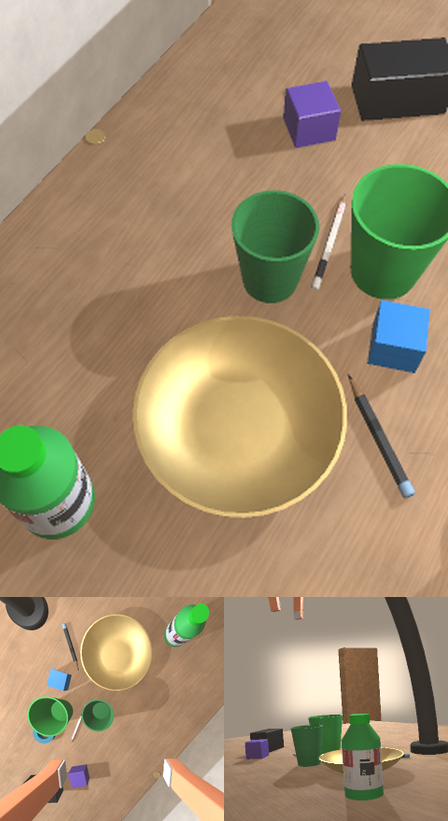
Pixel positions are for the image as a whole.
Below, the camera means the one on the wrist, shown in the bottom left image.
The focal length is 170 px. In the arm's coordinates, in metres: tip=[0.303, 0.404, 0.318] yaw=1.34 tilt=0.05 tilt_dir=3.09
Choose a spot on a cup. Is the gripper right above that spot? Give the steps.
Cup: at (97, 715)
Going straight down, the gripper lands at: (115, 712)
Gap right in the image ≈ -0.047 m
Gap up in the image ≈ -0.007 m
Image right, in the arm's axes = (cos(yaw), sin(yaw)) = (cos(1.34), sin(1.34)) = (0.229, 0.973)
Image up, in the arm's axes = (-sin(yaw), cos(yaw)) = (-0.973, 0.229)
Move = gap right · image right + gap up · image up = -0.047 · (0.229, 0.973) + (-0.007) · (-0.973, 0.229) = (-0.004, -0.047) m
New position = tip + move = (0.303, 0.404) + (-0.004, -0.047) = (0.299, 0.357) m
Length of the move = √((-0.004)² + (-0.047)²) = 0.047 m
Lined up (within 0.02 m)? 0.047 ≥ 0.02, so no
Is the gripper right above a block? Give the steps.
Block: at (58, 680)
Going straight down, the gripper lands at: (115, 712)
Gap right in the image ≈ -0.131 m
Gap up in the image ≈ 0.082 m
Image right, in the arm's axes = (cos(yaw), sin(yaw)) = (cos(1.34), sin(1.34)) = (0.229, 0.973)
Image up, in the arm's axes = (-sin(yaw), cos(yaw)) = (-0.973, 0.229)
Move = gap right · image right + gap up · image up = -0.131 · (0.229, 0.973) + 0.082 · (-0.973, 0.229) = (-0.110, -0.109) m
New position = tip + move = (0.303, 0.404) + (-0.110, -0.109) = (0.193, 0.295) m
Length of the move = √((-0.110)² + (-0.109)²) = 0.155 m
Lined up (within 0.02 m)? 0.155 ≥ 0.02, so no
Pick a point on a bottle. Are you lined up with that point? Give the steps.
Bottle: at (186, 625)
Going straight down, the gripper lands at: (115, 712)
Gap right in the image ≈ 0.133 m
Gap up in the image ≈ 0.177 m
Image right, in the arm's axes = (cos(yaw), sin(yaw)) = (cos(1.34), sin(1.34)) = (0.229, 0.973)
Image up, in the arm's axes = (-sin(yaw), cos(yaw)) = (-0.973, 0.229)
Move = gap right · image right + gap up · image up = 0.133 · (0.229, 0.973) + 0.177 · (-0.973, 0.229) = (-0.142, 0.170) m
New position = tip + move = (0.303, 0.404) + (-0.142, 0.170) = (0.161, 0.574) m
Length of the move = √((-0.142)² + 0.170²) = 0.222 m
Lined up (within 0.02 m)? 0.222 ≥ 0.02, so no
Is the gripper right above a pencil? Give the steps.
Pencil: at (77, 728)
Going straight down, the gripper lands at: (115, 712)
Gap right in the image ≈ -0.103 m
Gap up in the image ≈ -0.041 m
Image right, in the arm's axes = (cos(yaw), sin(yaw)) = (cos(1.34), sin(1.34)) = (0.229, 0.973)
Image up, in the arm's axes = (-sin(yaw), cos(yaw)) = (-0.973, 0.229)
Move = gap right · image right + gap up · image up = -0.103 · (0.229, 0.973) + (-0.041) · (-0.973, 0.229) = (0.016, -0.110) m
New position = tip + move = (0.303, 0.404) + (0.016, -0.110) = (0.319, 0.294) m
Length of the move = √(0.016² + (-0.110)²) = 0.111 m
Lined up (within 0.02 m)? 0.111 ≥ 0.02, so no
